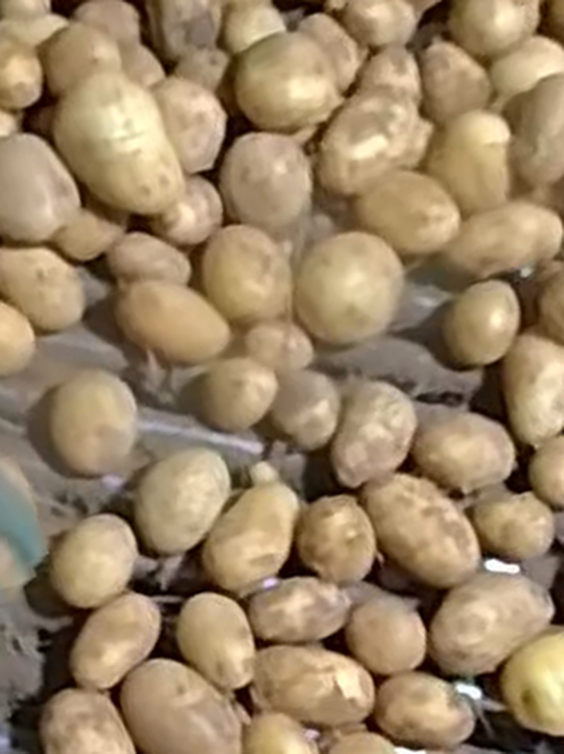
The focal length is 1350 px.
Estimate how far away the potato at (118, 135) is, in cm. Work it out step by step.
Endpoints: (81, 79), (159, 216)
Actual size ≈ 7.0 cm
Size in pixels = √((159 - 81)² + (216 - 79)²) = 158 px
Distance = focal length × actual size / size in pixels = 1350 × 7.0 / 158 = 59.8 cm
